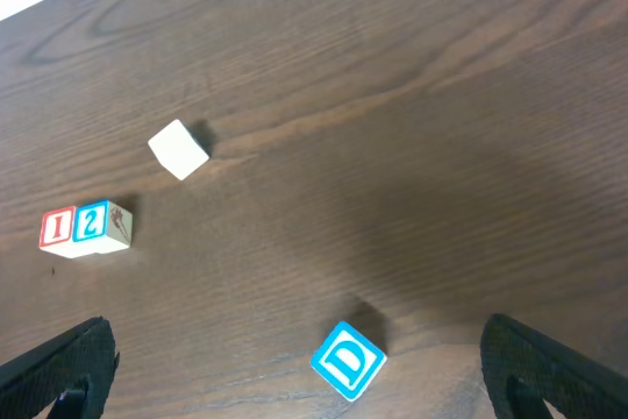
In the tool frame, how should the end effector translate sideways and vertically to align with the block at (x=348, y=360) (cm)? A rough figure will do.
Right 3 centimetres; down 8 centimetres

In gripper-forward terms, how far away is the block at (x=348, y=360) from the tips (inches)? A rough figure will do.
3 inches

